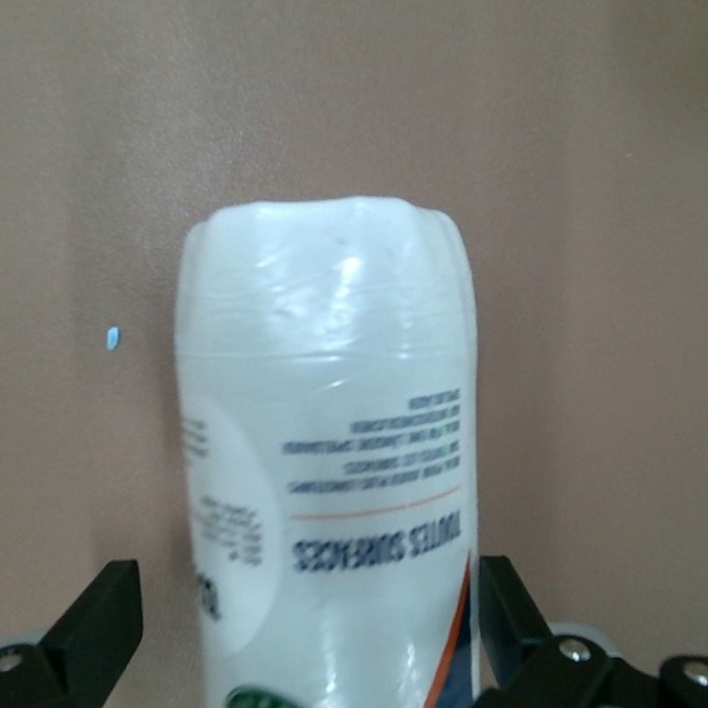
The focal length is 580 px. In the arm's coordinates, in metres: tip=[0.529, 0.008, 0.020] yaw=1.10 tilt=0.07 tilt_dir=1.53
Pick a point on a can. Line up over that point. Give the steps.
Can: at (322, 446)
Spot straight below the gripper: (309, 567)
Gap right in the picture ≈ 0.004 m
Gap up in the picture ≈ 0.046 m
Picture right, in the arm's axes = (cos(yaw), sin(yaw)) = (cos(1.10), sin(1.10)) = (0.454, 0.891)
Picture up, in the arm's axes = (-sin(yaw), cos(yaw)) = (-0.891, 0.454)
Move = gap right × picture right + gap up × picture up = 0.004 × (0.454, 0.891) + 0.046 × (-0.891, 0.454) = (-0.039, 0.024) m
New position = tip + move = (0.529, 0.008) + (-0.039, 0.024) = (0.490, 0.032) m
Length of the move = √((-0.039)² + 0.024²) = 0.046 m
Lined up before the move (within 0.02 m)? 0.046 ≥ 0.02, so no
